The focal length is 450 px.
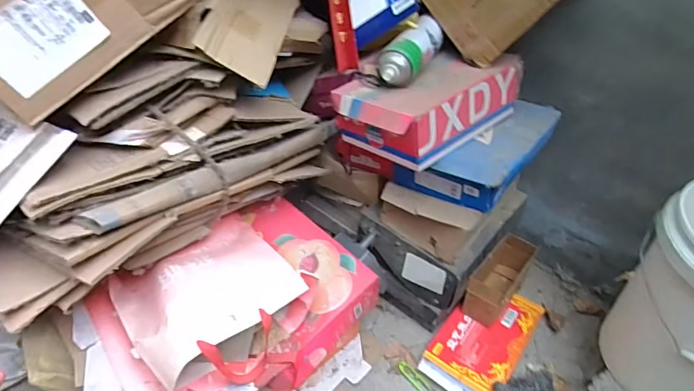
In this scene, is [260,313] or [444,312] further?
[444,312]

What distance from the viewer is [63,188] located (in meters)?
0.655

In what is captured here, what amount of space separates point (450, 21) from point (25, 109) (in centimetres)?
79.9

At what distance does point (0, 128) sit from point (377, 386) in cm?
85.8

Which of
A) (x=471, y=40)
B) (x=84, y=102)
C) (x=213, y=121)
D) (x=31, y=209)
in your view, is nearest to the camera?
(x=31, y=209)

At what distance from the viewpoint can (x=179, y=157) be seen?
0.764 metres

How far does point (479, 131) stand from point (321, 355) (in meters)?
0.546

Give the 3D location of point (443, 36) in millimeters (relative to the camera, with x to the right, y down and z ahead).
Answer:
(216, -356, 1007)

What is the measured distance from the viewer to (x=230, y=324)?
759 mm

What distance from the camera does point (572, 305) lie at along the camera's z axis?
1.166m

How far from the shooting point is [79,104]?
0.705 m

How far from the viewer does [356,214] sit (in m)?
1.155

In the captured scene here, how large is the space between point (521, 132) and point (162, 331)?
78.5 cm

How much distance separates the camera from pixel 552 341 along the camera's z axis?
108.6cm

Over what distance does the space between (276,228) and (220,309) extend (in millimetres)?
289

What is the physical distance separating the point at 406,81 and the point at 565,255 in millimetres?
670

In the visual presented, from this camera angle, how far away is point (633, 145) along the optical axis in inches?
37.30

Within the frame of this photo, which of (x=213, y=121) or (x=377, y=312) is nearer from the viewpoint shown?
(x=213, y=121)

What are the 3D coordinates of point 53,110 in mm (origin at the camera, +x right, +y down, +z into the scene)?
(-435, -126, 667)

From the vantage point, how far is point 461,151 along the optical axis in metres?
0.891

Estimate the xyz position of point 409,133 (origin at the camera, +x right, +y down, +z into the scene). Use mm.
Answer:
(110, -109, 788)

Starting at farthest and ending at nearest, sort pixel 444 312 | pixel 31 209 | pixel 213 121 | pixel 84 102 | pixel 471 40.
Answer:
pixel 444 312 > pixel 471 40 > pixel 213 121 > pixel 84 102 > pixel 31 209

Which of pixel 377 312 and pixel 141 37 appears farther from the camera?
pixel 377 312
